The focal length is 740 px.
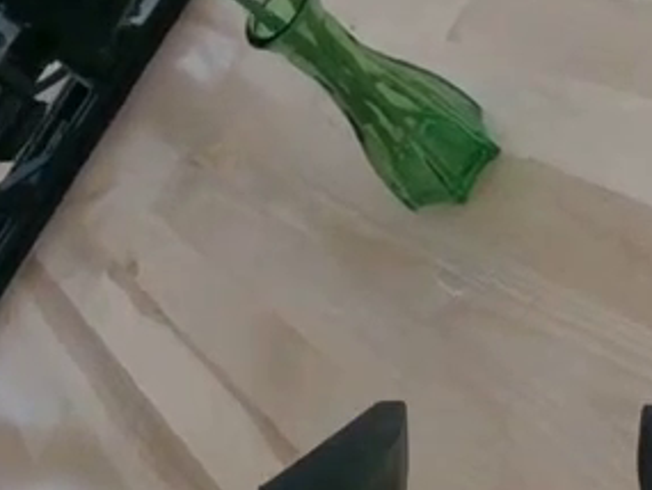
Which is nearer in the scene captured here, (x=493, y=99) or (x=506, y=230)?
(x=506, y=230)

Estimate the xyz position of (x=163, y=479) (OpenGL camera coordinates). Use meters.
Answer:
(-0.093, -0.138, -0.446)

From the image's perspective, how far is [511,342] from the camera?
0.324 metres

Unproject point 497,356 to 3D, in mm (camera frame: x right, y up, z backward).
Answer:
(78, -50, -326)

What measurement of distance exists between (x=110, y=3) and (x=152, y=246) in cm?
25.4

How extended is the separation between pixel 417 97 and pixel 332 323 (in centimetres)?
13.3

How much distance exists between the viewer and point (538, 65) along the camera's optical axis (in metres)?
0.380

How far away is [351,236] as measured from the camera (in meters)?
0.423

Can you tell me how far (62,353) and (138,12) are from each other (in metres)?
0.294

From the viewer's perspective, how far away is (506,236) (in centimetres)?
34.9

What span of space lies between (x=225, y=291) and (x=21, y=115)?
17.6 centimetres

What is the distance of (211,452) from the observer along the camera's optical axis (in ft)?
1.404

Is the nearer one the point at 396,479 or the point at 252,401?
the point at 396,479

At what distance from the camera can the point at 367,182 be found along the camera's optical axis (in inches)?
17.03

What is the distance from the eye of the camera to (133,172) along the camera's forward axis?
61.7 centimetres

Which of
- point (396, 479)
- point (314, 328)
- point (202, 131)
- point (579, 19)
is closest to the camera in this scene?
point (396, 479)

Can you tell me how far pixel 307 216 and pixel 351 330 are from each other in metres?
0.090

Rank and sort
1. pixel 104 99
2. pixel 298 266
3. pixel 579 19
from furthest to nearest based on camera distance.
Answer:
pixel 104 99 > pixel 298 266 > pixel 579 19

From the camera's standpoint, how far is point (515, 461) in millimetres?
299

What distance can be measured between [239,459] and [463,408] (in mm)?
144

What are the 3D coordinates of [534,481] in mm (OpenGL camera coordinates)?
(86, -98, -290)

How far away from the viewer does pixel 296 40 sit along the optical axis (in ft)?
0.996
